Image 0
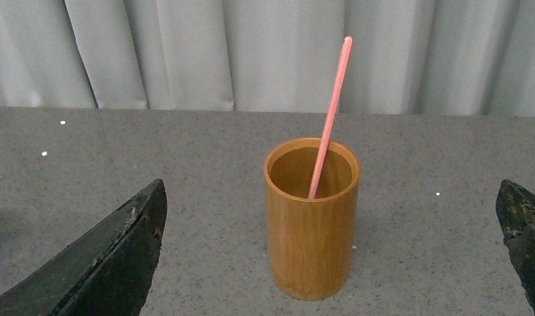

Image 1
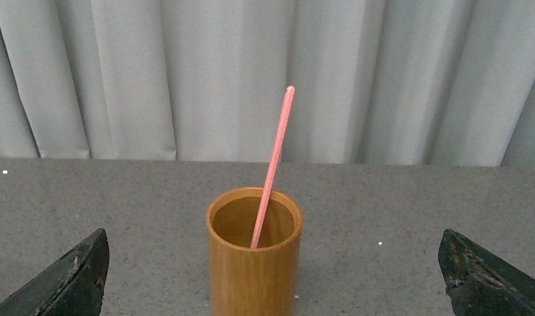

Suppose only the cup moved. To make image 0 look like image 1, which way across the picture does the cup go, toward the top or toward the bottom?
toward the bottom
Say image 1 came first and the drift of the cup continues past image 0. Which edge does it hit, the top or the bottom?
the top
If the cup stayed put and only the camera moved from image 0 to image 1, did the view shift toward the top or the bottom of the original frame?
the top
